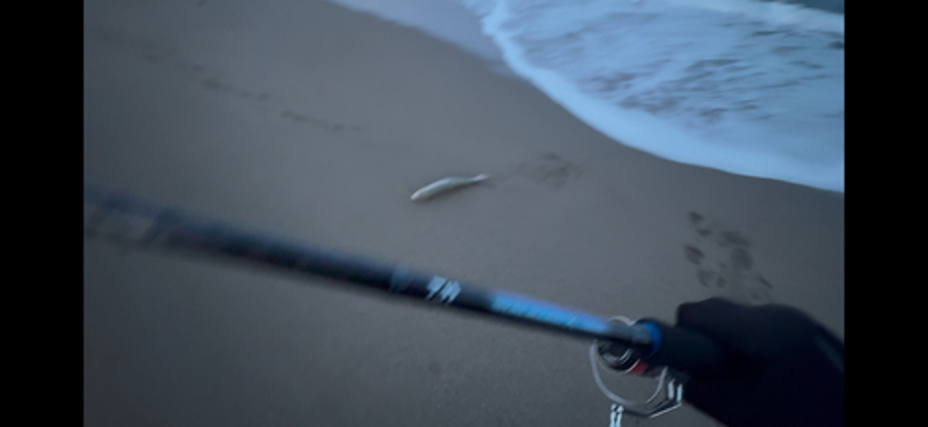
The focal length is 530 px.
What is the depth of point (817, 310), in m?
2.269
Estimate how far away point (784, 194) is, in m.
2.574
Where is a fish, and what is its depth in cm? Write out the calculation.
Location: (446, 186)
Opposite edges: (411, 197), (489, 175)
Apparent span = sqrt((489 - 411)^2 + (197 - 175)^2) = 81 px
Real span ≈ 35.0 cm
Depth = focal length * real span / apparent span = 530 * 35.0 / 81 = 229.0 cm
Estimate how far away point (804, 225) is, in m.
2.453
